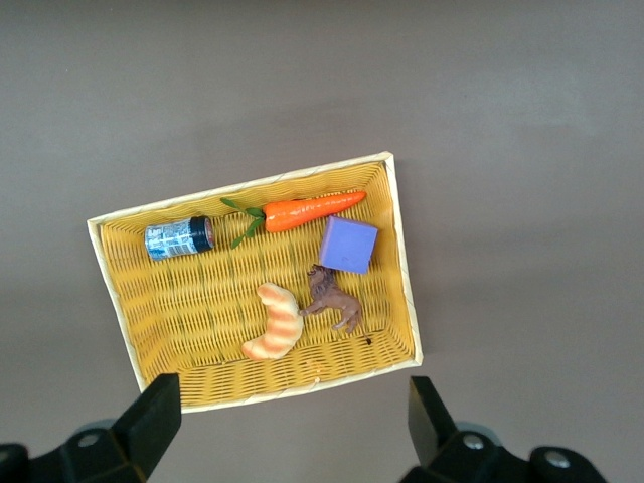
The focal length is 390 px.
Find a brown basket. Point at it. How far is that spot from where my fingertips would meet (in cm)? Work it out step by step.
Where the fingertips would meet: pixel (298, 384), depth ≈ 16.4 cm
Brown basket: pixel (188, 311), depth ≈ 56.9 cm
Forward = object depth - fingertip depth = 56.9 - 16.4 = 40.5 cm
Right of the fingertips ≈ -18.8 cm
Down from the fingertips ≈ 4.0 cm
Total distance = √(forward² + right² + down²) = √(40.5² + (-18.8)² + 4.0²) = 44.8 cm
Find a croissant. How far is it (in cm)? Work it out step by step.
Pixel: (285, 324)
Opposite edges: (266, 359), (285, 289)
Apparent size = √((285 - 266)² + (359 - 289)²) = 73 px
True size ≈ 10.6 cm
Distance = focal length · true size / apparent size = 390 · 10.6 / 73 = 56.6 cm
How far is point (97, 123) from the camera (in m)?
0.53
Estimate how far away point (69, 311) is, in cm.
56.1
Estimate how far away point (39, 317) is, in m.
0.56
